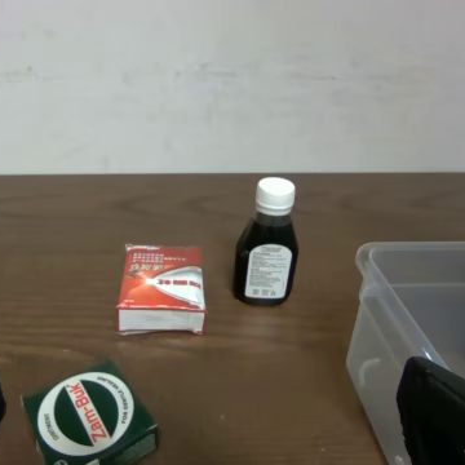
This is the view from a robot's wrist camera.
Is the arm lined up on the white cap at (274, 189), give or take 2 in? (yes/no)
No.
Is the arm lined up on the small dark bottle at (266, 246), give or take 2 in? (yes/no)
No.
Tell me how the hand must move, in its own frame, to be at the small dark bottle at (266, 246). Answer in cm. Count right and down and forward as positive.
(6.2, 8.7, 23.1)
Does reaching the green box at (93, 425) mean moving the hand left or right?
left
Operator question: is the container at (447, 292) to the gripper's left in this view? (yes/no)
No.
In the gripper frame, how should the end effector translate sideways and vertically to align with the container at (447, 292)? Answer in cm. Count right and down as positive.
(17.7, 9.1)
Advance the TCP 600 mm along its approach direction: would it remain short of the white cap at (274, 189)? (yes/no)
No.
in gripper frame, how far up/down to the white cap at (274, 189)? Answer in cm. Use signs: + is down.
4.1
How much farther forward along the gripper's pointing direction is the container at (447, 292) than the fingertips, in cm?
16.9
